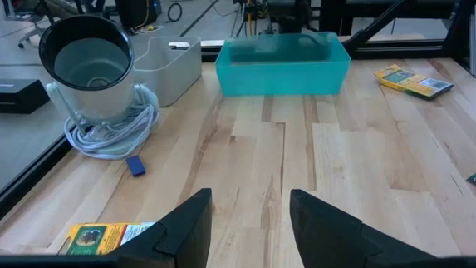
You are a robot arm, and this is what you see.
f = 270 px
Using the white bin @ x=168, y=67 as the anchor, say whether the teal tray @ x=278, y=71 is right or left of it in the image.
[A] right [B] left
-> A
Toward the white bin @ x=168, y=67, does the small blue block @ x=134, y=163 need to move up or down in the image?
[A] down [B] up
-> B
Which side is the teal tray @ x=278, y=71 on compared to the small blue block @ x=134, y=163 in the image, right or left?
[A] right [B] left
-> A
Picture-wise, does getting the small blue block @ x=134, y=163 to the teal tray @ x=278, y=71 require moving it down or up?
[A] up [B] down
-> A
